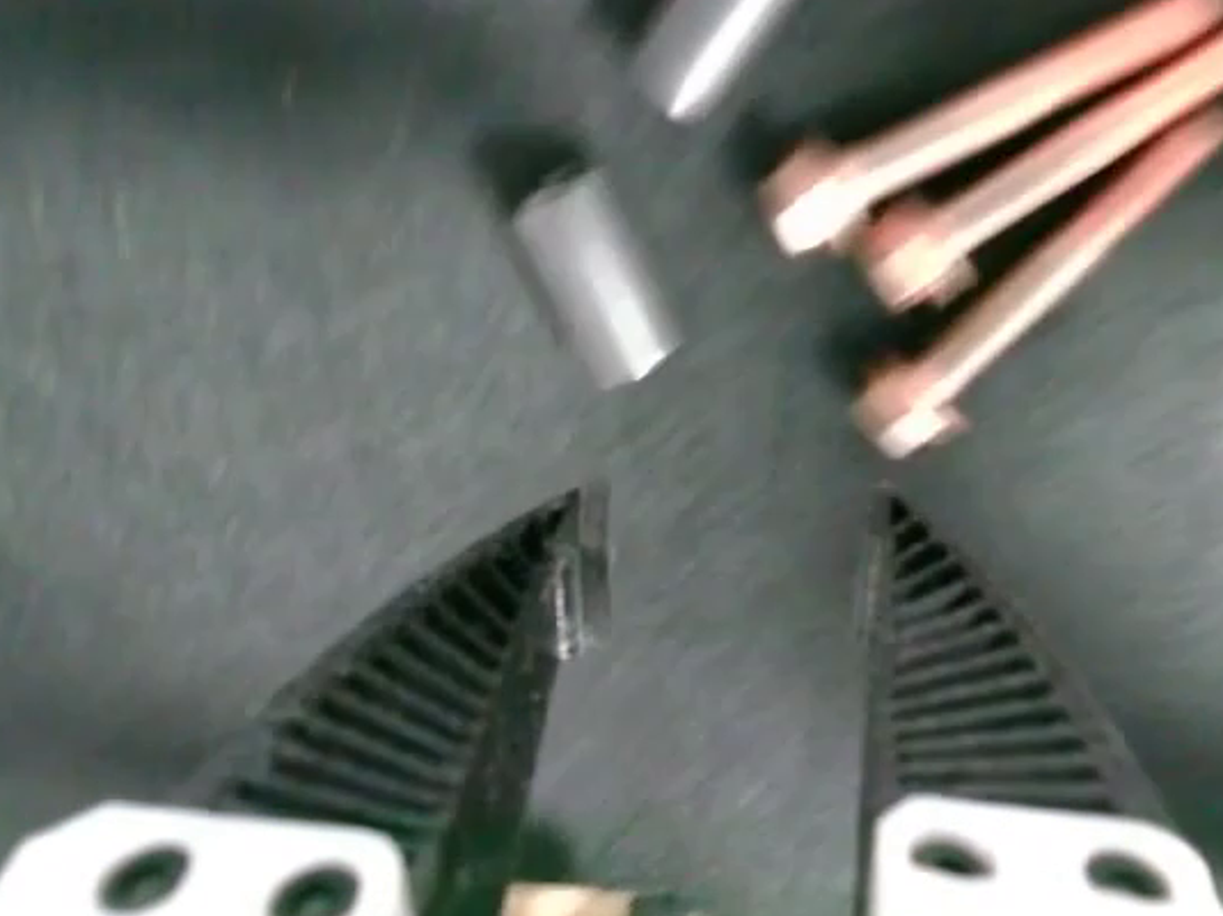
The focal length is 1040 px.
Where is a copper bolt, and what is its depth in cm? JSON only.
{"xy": [905, 408], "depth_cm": 18.2}
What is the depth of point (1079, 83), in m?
0.160
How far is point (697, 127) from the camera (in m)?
0.171
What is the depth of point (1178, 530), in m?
0.205
